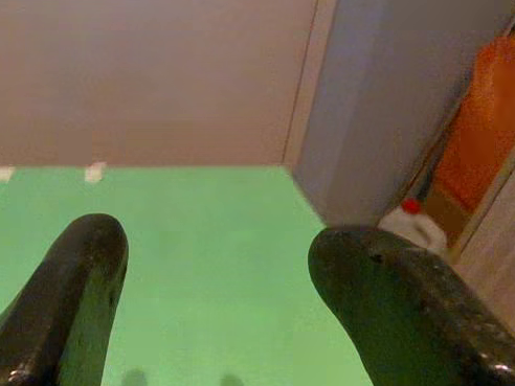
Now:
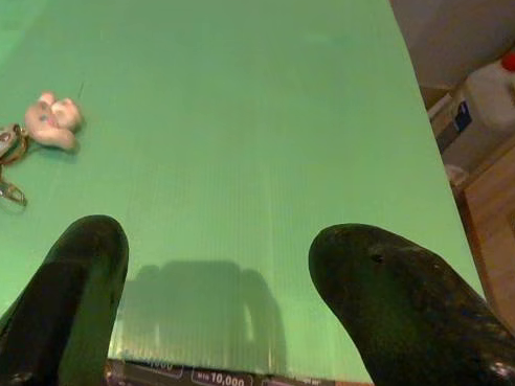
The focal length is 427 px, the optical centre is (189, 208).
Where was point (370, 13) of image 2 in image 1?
[281, 202]
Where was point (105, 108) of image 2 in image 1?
hidden
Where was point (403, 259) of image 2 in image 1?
on the gripper
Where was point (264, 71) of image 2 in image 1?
[193, 282]
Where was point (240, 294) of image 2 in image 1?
out of view
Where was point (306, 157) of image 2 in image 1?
[256, 378]
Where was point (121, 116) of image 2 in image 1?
hidden
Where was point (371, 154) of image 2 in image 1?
[323, 357]
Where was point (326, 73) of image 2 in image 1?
[255, 272]
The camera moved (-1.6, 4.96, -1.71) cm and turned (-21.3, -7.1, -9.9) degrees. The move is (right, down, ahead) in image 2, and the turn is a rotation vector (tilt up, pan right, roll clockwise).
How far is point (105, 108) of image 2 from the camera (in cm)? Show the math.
Same point in image 1: hidden, so can't triangulate
Estimated depth ≈ 31.1 cm
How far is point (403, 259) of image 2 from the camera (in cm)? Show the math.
Same point in image 1: it moves with the camera, so can't triangulate
Estimated depth ≈ 7.4 cm
